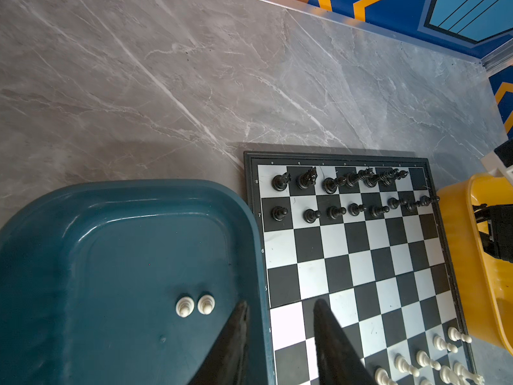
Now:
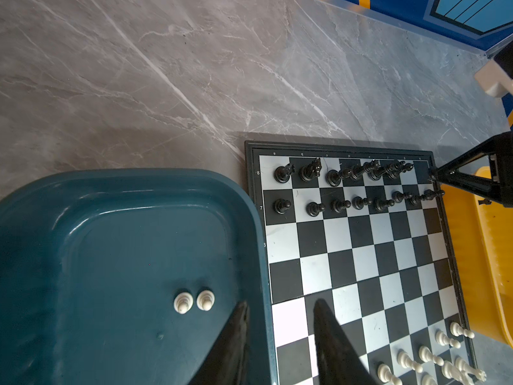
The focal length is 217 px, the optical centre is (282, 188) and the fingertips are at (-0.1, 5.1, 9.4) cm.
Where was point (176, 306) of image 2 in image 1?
[178, 310]
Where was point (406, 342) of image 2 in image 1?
[403, 347]
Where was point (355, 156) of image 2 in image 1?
[351, 164]
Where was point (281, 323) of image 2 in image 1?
[278, 327]
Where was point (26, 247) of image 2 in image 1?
[39, 254]
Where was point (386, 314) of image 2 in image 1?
[383, 319]
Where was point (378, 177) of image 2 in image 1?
[373, 184]
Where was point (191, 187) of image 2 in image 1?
[192, 196]
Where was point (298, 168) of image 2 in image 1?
[295, 177]
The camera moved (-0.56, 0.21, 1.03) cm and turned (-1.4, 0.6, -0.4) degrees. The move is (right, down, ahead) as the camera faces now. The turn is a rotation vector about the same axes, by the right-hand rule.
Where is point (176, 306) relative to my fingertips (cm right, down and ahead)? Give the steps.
In image 1: (178, 310)
Lens distortion: small
Corrected for the turn = (178, 310) rotated by (1.4, -0.6, 0.4) degrees = (176, 303)
Parallax in y = 303 - 306 = -3 px, too small to triangulate
Depth by eye ≈ 19.1 cm
Right of the camera ≈ -9.3 cm
Down from the camera ≈ 9.7 cm
From the fingertips = (right, down, depth) - fingertips = (-9.3, 9.7, 19.1) - (-0.1, 5.1, 9.4) = (-9.2, 4.6, 9.7) cm
Would the fingertips close on that exact spot? no
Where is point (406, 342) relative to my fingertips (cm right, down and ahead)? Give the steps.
In image 1: (403, 347)
Lens distortion: small
Corrected for the turn = (403, 347) rotated by (1.4, -0.6, 0.4) degrees = (397, 339)
Parallax in x = 397 - 406 = -9 px, too small to triangulate
Depth by eye ≈ 26.9 cm
Right of the camera ≈ 15.5 cm
Down from the camera ≈ 17.9 cm
From the fingertips = (right, down, depth) - fingertips = (15.5, 17.9, 26.9) - (-0.1, 5.1, 9.4) = (15.6, 12.8, 17.5) cm
Would the fingertips close on that exact spot? no
